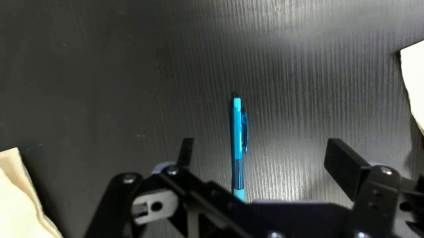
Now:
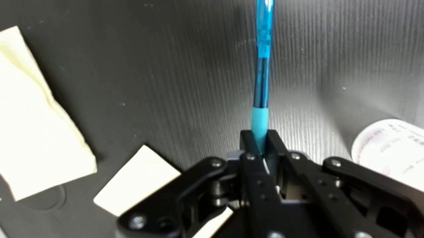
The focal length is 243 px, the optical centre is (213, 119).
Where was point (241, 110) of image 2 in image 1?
hidden
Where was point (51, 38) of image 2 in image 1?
[48, 159]
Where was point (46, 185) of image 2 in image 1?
out of view
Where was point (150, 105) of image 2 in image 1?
hidden
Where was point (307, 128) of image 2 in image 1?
out of view
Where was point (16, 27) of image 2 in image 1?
[15, 148]
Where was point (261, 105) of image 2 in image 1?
moved
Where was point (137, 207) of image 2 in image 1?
on the gripper
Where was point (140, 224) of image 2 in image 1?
on the gripper
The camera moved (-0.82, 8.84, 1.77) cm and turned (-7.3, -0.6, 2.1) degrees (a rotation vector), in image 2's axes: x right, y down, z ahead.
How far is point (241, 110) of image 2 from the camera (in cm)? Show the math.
Match in image 1: hidden, so can't triangulate
Estimated depth ≈ 24.9 cm
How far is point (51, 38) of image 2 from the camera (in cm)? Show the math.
Match in image 1: (48, 159)
Lens distortion: small
Corrected for the turn = (48, 159) rotated by (7.3, 0.6, -2.1) degrees = (55, 133)
Shift in y = 133 - 38 = 95 px
Pixels from centre = 133 - 119 = 14 px
Depth = (focal length × move down - pixels from centre × move ahead) / shift = (243 × 8.84 - 14 × 1.77) / 95 = (2148.12 - 24.78) / 95 = 2123.34 / 95 = 22.4 cm
